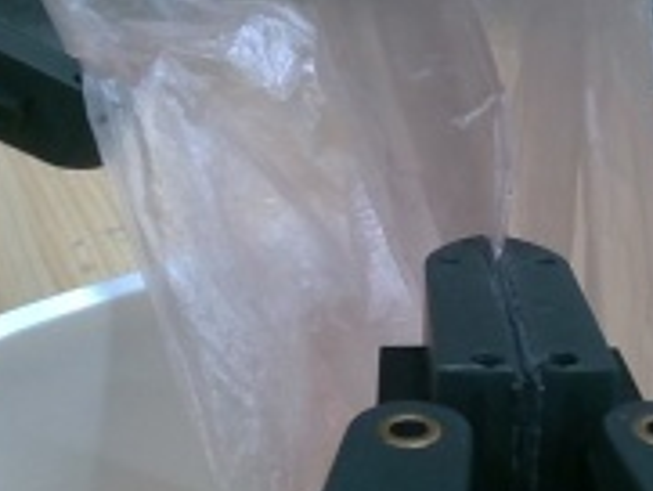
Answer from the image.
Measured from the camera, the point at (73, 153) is 18.4 centimetres away.
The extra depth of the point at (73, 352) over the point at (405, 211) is 3.0 centimetres.
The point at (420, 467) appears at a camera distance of 6.5 centimetres.
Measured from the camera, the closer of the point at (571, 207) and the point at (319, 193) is the point at (571, 207).
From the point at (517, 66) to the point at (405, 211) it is 3.2 centimetres.
